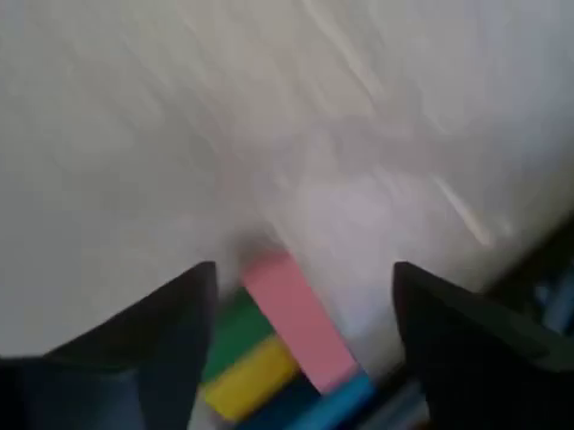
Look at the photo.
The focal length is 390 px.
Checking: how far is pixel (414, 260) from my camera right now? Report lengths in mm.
232

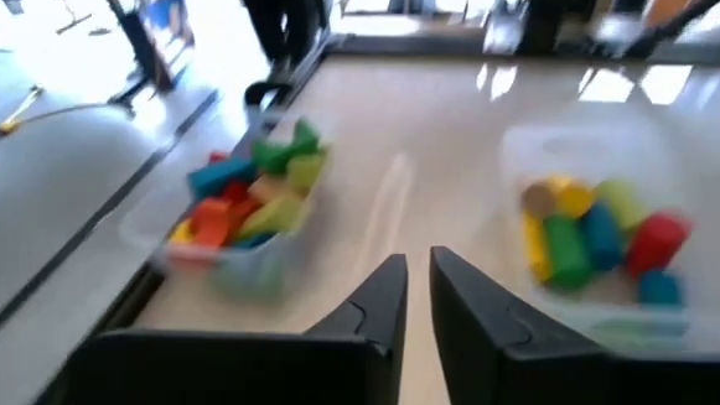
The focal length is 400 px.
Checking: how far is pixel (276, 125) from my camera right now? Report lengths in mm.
424

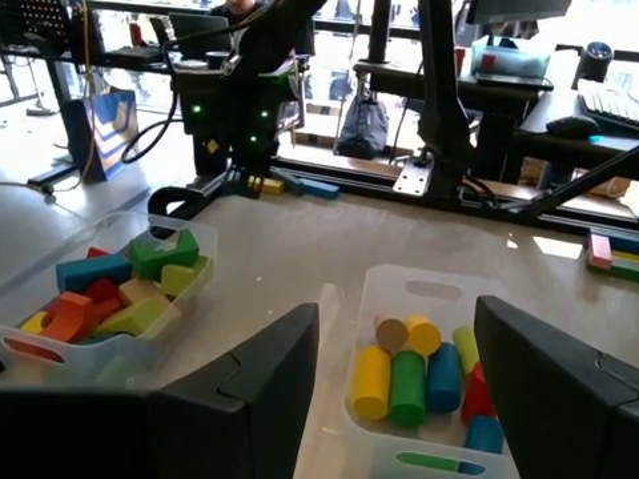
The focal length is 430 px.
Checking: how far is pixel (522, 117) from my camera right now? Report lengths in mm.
937

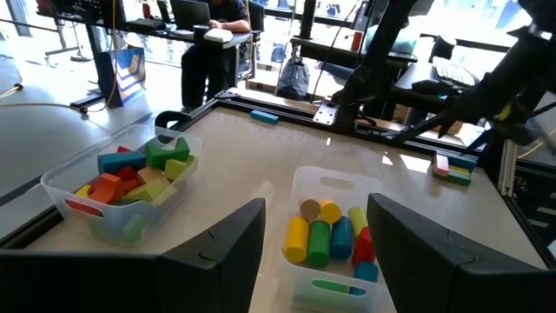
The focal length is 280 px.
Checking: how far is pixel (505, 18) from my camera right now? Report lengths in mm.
2939

